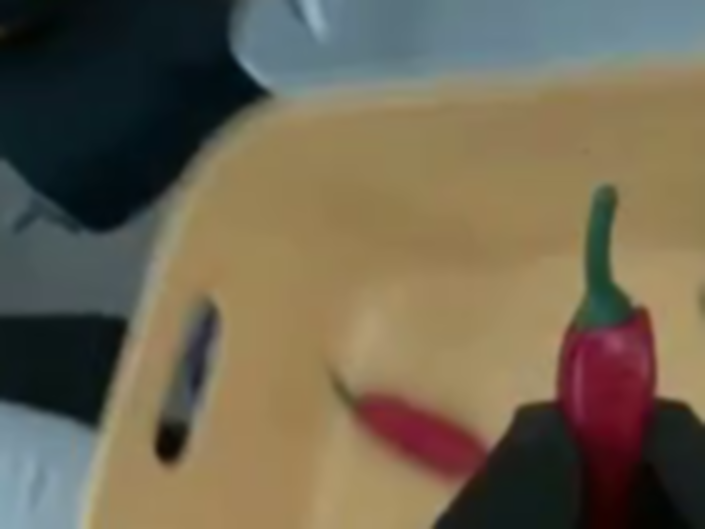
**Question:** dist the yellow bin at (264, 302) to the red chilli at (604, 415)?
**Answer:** 21.0 centimeters

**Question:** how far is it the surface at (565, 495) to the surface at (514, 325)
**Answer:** 22.7 centimeters

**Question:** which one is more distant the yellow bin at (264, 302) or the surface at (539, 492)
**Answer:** The yellow bin at (264, 302)

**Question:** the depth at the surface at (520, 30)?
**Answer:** 36.2 centimeters

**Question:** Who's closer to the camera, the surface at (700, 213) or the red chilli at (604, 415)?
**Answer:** The red chilli at (604, 415)

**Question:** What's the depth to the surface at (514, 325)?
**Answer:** 30.5 centimeters

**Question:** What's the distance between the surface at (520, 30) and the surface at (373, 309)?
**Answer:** 11.4 centimeters

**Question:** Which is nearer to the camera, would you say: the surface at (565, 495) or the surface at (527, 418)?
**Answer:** The surface at (565, 495)

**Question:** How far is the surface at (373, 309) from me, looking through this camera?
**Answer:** 32.7 centimeters

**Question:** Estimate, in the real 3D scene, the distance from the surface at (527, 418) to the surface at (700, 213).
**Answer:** 19.3 centimeters

